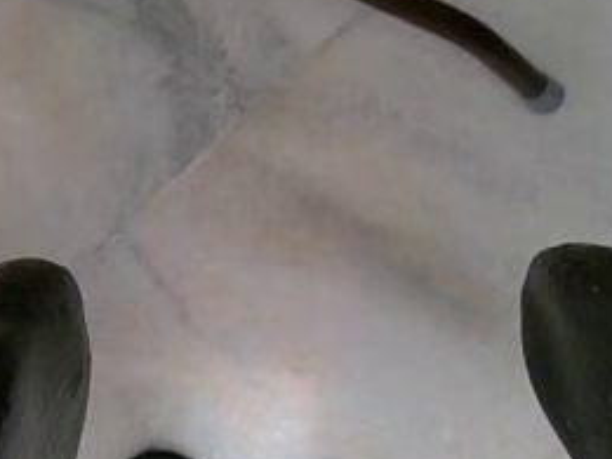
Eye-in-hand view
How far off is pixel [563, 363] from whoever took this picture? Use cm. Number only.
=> 10
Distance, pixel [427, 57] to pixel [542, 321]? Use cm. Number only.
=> 64
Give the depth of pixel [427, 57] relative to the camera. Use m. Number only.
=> 0.72
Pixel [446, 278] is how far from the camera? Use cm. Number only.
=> 70
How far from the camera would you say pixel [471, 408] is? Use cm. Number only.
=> 68
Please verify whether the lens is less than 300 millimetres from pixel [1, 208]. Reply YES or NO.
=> NO
